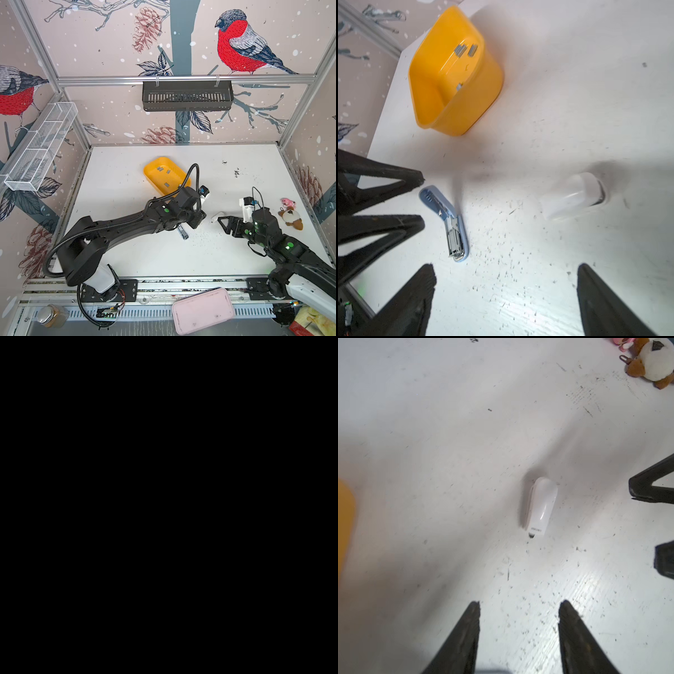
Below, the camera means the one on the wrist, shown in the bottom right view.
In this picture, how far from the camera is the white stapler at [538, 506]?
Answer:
Approximately 20.8 cm.
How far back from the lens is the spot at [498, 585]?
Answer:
Approximately 20.5 cm.
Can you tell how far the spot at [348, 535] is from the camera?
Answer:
Approximately 20.0 cm.
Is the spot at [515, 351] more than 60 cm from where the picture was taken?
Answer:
No.
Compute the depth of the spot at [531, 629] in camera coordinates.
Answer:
Approximately 19.6 cm.
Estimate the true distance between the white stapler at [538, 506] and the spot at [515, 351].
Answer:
Approximately 24.9 cm.
